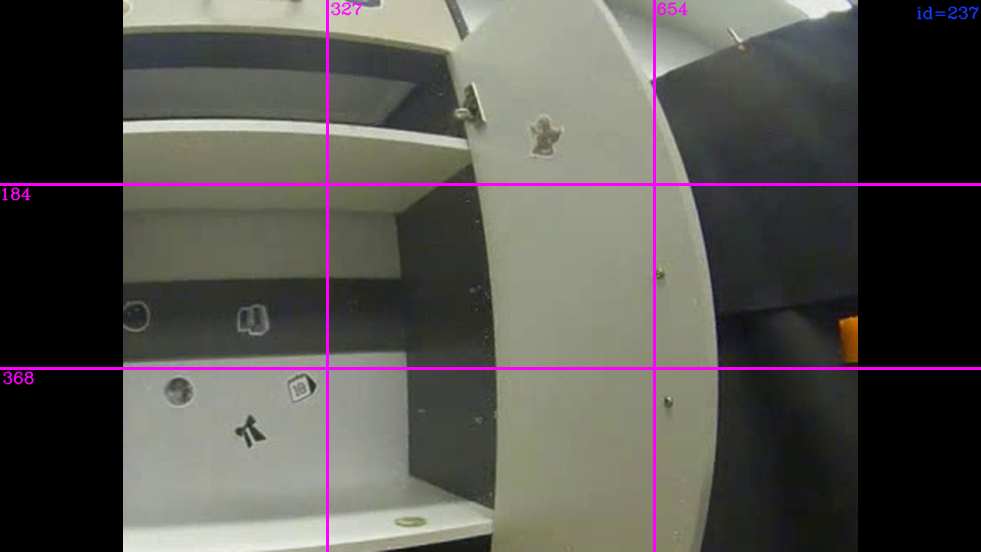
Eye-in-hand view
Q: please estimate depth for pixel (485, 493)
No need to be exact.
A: 552 mm
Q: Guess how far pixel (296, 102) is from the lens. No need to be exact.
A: 699 mm
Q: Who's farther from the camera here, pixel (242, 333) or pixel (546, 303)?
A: Pixel (242, 333)
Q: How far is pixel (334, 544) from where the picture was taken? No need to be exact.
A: 411 mm
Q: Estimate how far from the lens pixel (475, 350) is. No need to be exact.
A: 599 mm
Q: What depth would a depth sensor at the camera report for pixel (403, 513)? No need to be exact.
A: 526 mm
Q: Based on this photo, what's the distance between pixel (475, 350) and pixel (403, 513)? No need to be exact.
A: 215 mm
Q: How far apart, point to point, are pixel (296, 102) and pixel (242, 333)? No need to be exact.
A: 377 mm
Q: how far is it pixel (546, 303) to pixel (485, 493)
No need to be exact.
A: 246 mm
